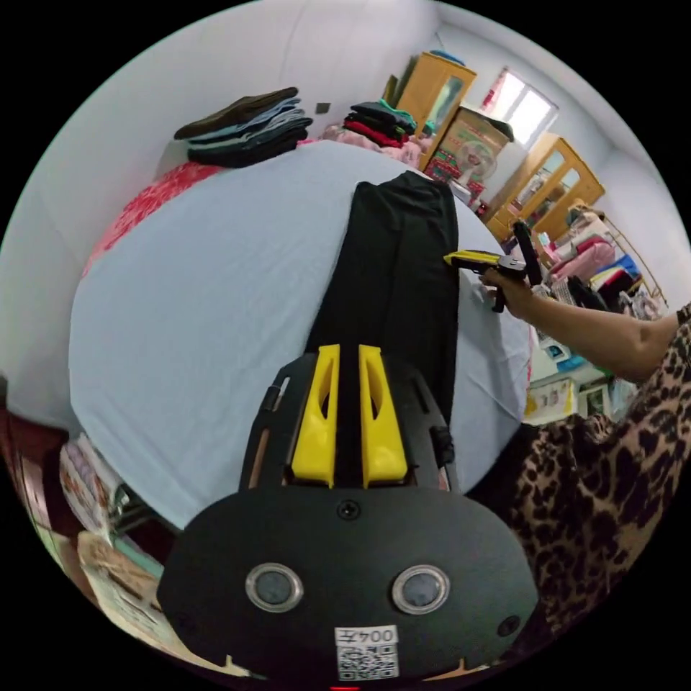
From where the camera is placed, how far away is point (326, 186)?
405mm

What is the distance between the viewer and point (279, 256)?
0.293 meters

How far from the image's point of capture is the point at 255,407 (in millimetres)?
215

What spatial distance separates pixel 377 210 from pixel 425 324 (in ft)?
0.975

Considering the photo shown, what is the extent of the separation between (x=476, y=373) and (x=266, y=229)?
0.452m

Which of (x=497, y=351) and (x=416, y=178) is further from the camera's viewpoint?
(x=416, y=178)

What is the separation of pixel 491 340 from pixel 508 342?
0.066m

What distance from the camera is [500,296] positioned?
13.01 inches

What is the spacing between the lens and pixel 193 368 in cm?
21.0

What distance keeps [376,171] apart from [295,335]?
25.77 inches

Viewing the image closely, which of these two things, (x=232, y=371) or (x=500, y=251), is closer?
(x=232, y=371)

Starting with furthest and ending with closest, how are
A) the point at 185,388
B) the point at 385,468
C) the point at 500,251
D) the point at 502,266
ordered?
1. the point at 500,251
2. the point at 502,266
3. the point at 185,388
4. the point at 385,468

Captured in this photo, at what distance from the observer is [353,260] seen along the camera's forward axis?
12.55 inches

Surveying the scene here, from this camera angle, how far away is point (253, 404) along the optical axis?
8.48 inches

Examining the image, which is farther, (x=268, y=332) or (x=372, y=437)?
(x=268, y=332)

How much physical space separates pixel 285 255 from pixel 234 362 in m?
0.186

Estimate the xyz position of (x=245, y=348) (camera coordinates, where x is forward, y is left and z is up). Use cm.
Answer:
(23.4, 12.9, 0.5)

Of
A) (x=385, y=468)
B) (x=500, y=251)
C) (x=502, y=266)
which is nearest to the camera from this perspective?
(x=385, y=468)

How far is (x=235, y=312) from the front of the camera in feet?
0.808

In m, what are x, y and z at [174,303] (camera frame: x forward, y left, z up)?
(0.229, 0.257, 0.072)

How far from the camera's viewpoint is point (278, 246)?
0.987 ft

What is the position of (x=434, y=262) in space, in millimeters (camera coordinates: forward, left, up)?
(369, -177, 184)

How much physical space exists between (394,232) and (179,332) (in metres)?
0.424
